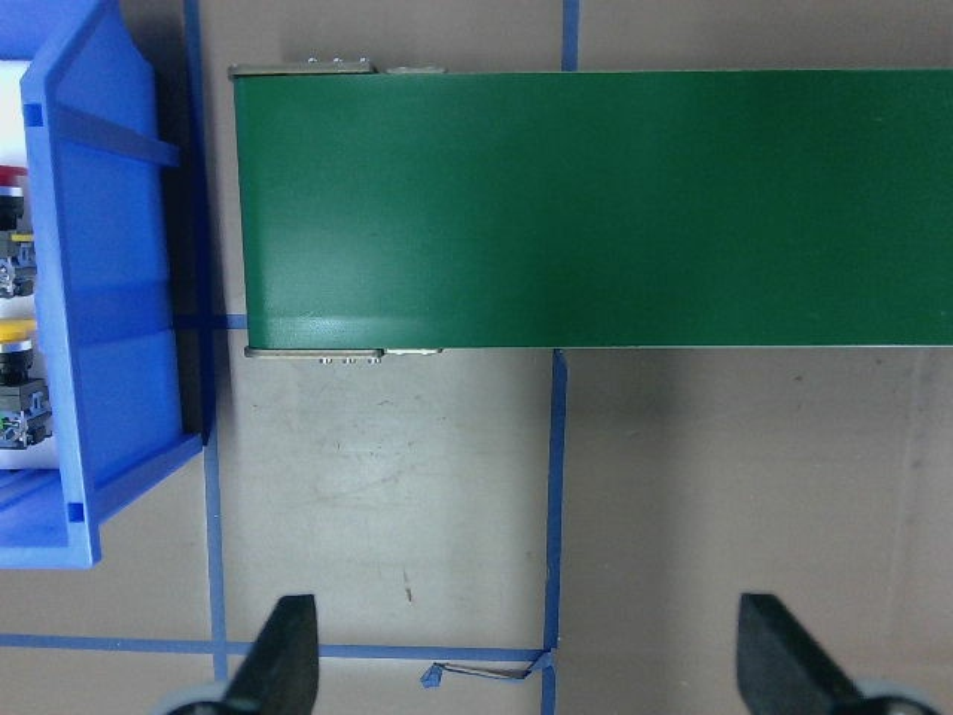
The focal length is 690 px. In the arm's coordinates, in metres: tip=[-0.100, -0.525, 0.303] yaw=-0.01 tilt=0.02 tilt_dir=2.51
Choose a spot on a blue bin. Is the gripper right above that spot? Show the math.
Blue bin: at (97, 157)
Spot straight below the gripper: (509, 397)
Offset right in the picture ~ -0.217 m
Offset up in the picture ~ 0.149 m
Picture right, in the arm's axes = (cos(yaw), sin(yaw)) = (cos(-0.01), sin(-0.01)) = (1.000, -0.010)
Picture up, in the arm's axes = (-sin(yaw), cos(yaw)) = (0.010, 1.000)
Move = offset right * picture right + offset up * picture up = -0.217 * (1.000, -0.010) + 0.149 * (0.010, 1.000) = (-0.216, 0.151) m
New position = tip + move = (-0.100, -0.525) + (-0.216, 0.151) = (-0.316, -0.374) m
Length of the move = sqrt((-0.216)**2 + 0.151**2) = 0.264 m
Lined up (within 0.02 m)? 0.264 >= 0.02, so no
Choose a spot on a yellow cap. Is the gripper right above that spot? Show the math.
Yellow cap: at (15, 328)
Spot straight below the gripper: (509, 397)
Offset right in the picture ~ -0.300 m
Offset up in the picture ~ 0.057 m
Picture right, in the arm's axes = (cos(yaw), sin(yaw)) = (cos(-0.01), sin(-0.01)) = (1.000, -0.010)
Picture up, in the arm's axes = (-sin(yaw), cos(yaw)) = (0.010, 1.000)
Move = offset right * picture right + offset up * picture up = -0.300 * (1.000, -0.010) + 0.057 * (0.010, 1.000) = (-0.299, 0.060) m
New position = tip + move = (-0.100, -0.525) + (-0.299, 0.060) = (-0.399, -0.465) m
Length of the move = sqrt((-0.299)**2 + 0.060**2) = 0.305 m
Lined up (within 0.02 m)? 0.305 >= 0.02, so no
